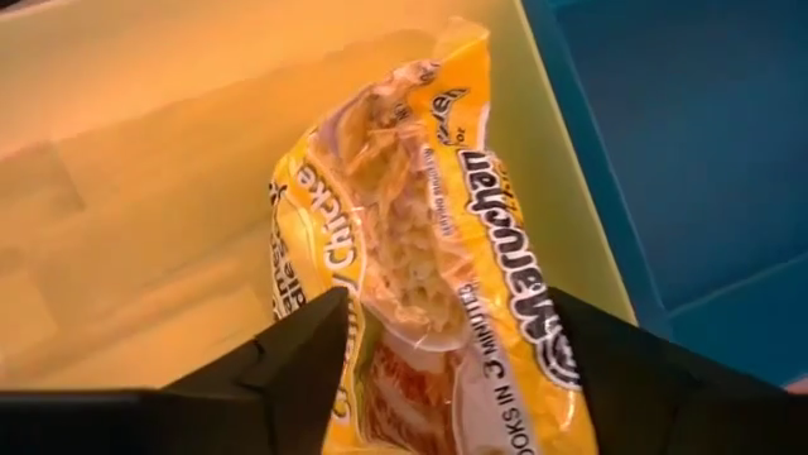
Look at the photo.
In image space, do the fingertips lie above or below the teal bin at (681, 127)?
below
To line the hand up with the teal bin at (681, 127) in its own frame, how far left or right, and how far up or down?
right 13.0 centimetres; up 3.5 centimetres
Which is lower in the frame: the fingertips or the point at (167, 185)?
the fingertips
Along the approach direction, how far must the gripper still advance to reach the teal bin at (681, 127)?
about 11.9 centimetres
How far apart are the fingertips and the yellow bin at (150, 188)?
about 15.5 centimetres
